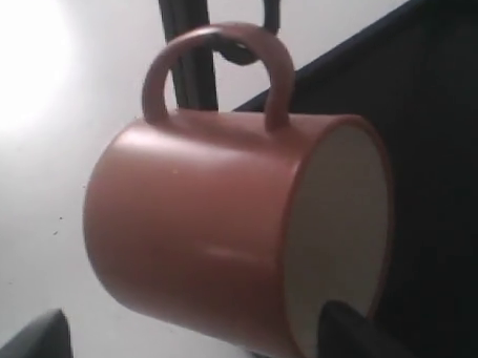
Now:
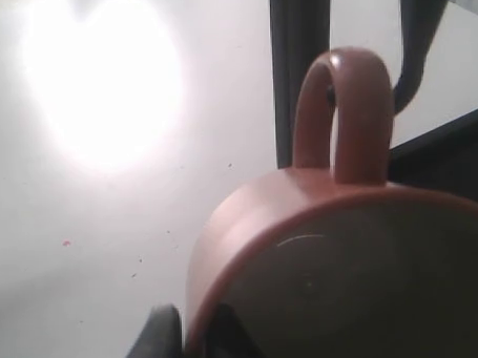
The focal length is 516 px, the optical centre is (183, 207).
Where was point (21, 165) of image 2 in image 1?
out of view
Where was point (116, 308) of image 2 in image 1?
[42, 265]
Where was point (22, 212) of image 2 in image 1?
out of view
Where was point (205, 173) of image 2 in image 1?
[111, 127]
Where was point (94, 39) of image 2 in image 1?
out of view
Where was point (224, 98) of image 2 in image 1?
[120, 51]
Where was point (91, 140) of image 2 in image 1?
out of view
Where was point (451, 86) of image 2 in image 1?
[326, 25]
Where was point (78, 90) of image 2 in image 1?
out of view
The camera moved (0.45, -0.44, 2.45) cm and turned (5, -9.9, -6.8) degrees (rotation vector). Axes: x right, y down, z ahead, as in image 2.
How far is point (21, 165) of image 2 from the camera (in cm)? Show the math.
Match in image 1: out of view, so can't triangulate
Estimated depth: about 54.8 cm
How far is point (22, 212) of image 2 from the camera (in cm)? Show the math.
Match in image 1: out of view, so can't triangulate
Estimated depth: about 49.3 cm
